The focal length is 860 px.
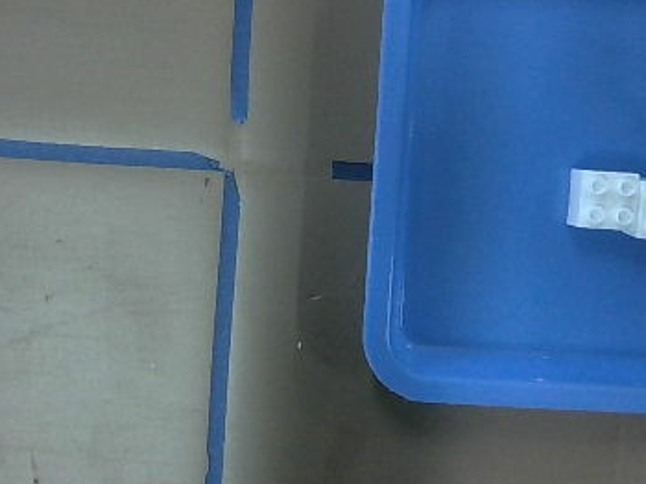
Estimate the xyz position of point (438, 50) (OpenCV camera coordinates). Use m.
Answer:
(0.065, -0.109, 0.484)

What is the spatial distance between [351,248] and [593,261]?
0.463 ft

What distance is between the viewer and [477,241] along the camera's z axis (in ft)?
1.637

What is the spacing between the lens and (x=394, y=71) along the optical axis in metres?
0.454

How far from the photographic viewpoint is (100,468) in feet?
1.657

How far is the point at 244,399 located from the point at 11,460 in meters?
0.140

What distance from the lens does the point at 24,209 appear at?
0.484 meters

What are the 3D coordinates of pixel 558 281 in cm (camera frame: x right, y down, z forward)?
(13.7, 2.3, 50.5)

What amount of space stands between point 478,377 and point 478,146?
13.0 centimetres

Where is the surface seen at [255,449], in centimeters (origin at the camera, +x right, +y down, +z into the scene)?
(-4.0, 12.2, 50.9)

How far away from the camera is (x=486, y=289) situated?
50.3 cm

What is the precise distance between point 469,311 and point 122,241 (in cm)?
20.5

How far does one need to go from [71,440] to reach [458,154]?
28.0 centimetres

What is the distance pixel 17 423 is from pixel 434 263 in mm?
260

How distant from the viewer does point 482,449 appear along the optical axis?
0.516 metres

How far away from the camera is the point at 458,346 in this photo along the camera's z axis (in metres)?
0.506

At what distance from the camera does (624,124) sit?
1.626ft

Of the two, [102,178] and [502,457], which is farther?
[502,457]

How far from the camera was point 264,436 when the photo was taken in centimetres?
50.8
